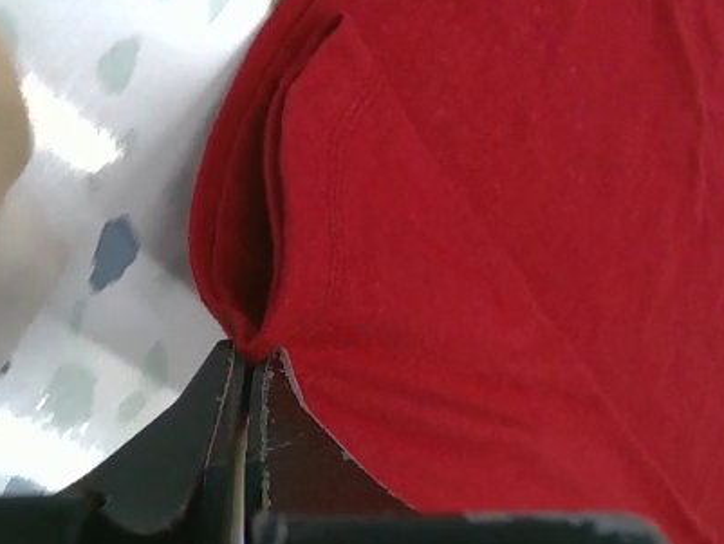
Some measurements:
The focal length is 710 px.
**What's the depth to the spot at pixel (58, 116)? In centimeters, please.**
17.4 cm

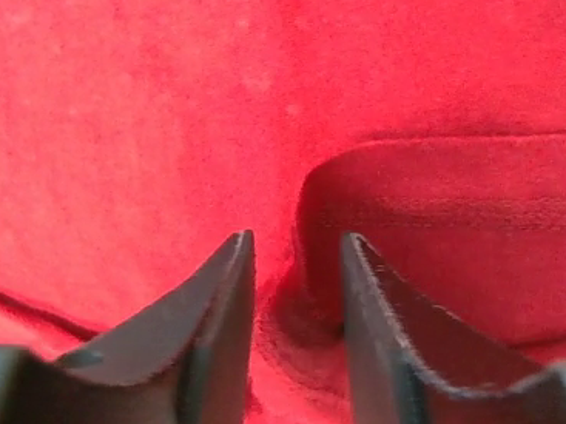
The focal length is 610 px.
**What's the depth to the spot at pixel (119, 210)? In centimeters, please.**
20.3 cm

